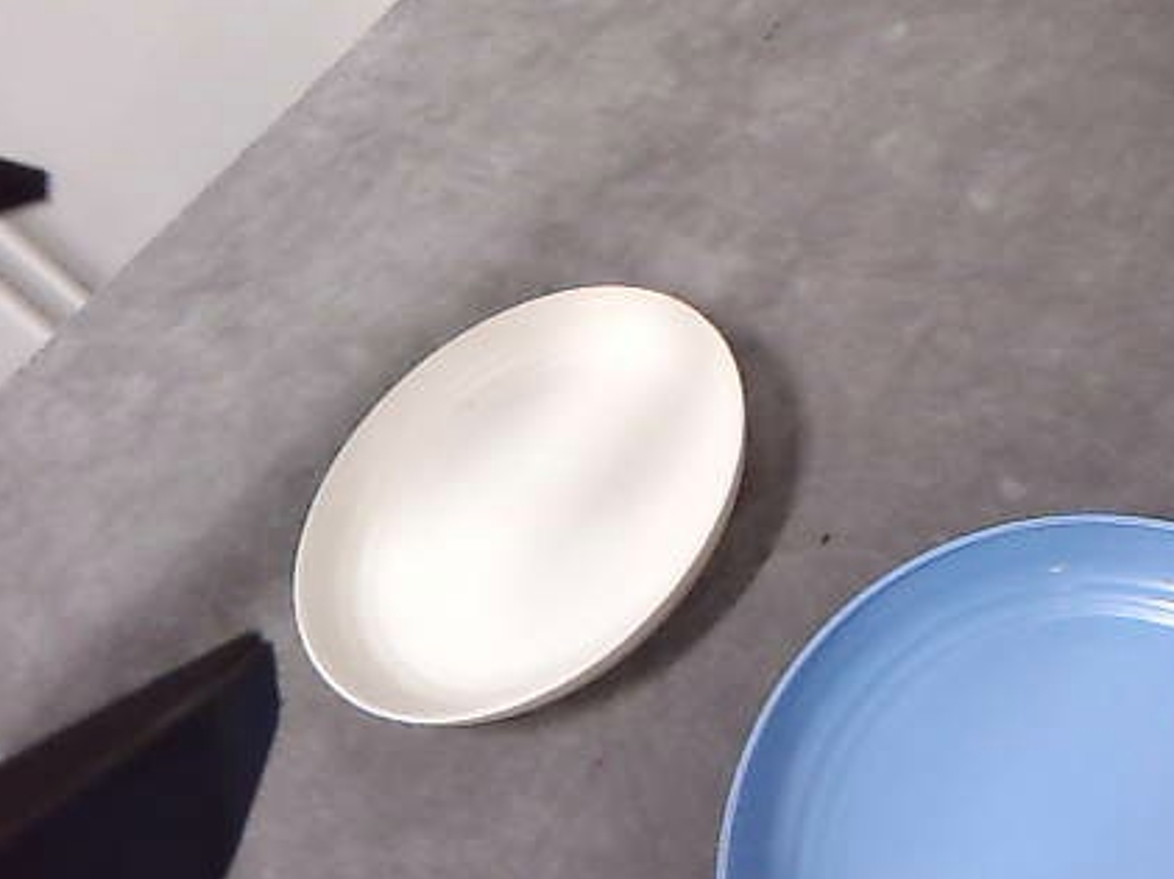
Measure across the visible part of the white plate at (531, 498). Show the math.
Actual size ≈ 19.7 cm
Edge pixels: (339, 691), (708, 322)
Apparent size = sqrt((708 - 339)^2 + (691 - 322)^2) = 522 px
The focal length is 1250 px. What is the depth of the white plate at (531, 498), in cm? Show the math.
Distance from the camera = focal length * actual size / apparent size = 1250 * 19.7 / 522 = 47.2 cm
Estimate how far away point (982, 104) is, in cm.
55.8
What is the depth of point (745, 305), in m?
0.541
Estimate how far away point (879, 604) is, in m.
0.386
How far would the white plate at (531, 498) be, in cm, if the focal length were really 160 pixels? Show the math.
Distance from the camera = focal length * actual size / apparent size = 160 * 19.7 / 522 = 6.0 cm
